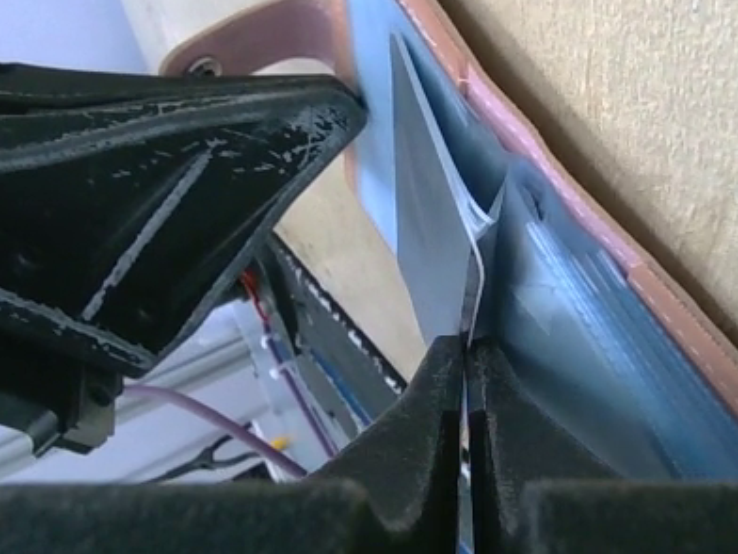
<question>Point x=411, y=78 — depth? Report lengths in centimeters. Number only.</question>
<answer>14.5</answer>
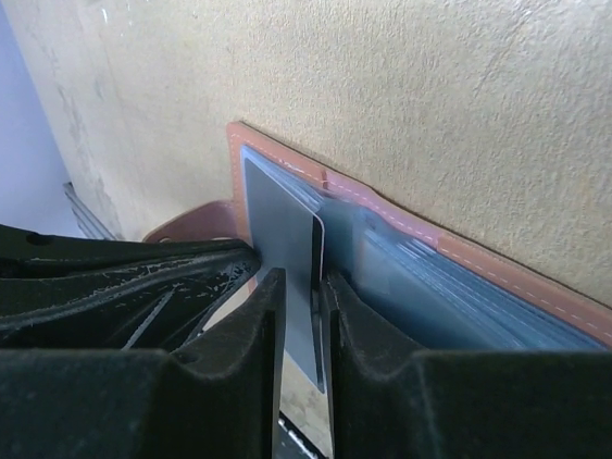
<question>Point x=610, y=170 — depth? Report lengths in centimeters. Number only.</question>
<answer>7.2</answer>
